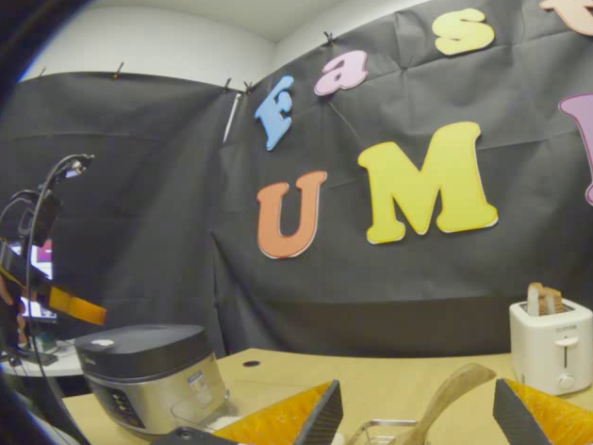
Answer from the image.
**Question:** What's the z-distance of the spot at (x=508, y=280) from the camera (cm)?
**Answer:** Approx. 54.3 cm

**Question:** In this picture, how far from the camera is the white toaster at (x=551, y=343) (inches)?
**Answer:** Approx. 11.8 in

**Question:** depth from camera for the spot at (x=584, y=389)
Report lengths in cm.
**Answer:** Approx. 25.3 cm

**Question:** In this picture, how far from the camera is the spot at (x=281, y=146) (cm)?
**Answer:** Approx. 123.3 cm

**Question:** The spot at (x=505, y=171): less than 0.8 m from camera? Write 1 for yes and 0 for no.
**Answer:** 1

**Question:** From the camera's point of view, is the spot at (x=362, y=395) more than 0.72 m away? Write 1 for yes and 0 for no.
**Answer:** 0

